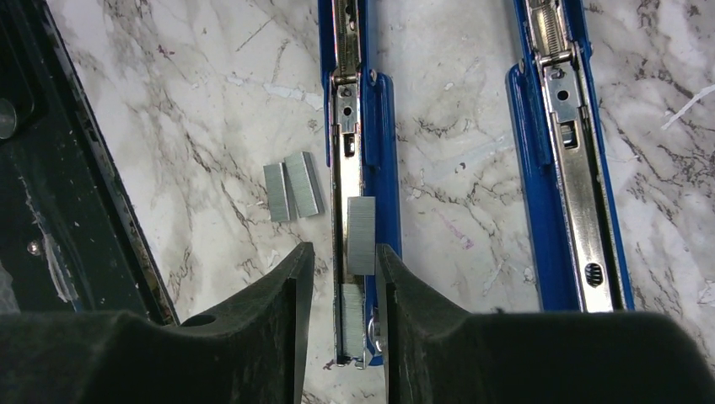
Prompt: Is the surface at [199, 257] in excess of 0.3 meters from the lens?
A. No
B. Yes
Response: A. No

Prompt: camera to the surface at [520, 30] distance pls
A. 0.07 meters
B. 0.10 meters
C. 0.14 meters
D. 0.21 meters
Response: C. 0.14 meters

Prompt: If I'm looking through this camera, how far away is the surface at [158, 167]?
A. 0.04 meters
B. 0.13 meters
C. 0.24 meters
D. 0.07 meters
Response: C. 0.24 meters

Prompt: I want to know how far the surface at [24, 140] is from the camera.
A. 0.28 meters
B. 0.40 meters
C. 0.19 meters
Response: A. 0.28 meters

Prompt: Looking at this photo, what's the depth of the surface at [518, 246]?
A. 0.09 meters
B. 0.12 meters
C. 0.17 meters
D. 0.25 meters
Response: C. 0.17 meters

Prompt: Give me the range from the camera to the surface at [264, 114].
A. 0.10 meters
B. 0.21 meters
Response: B. 0.21 meters

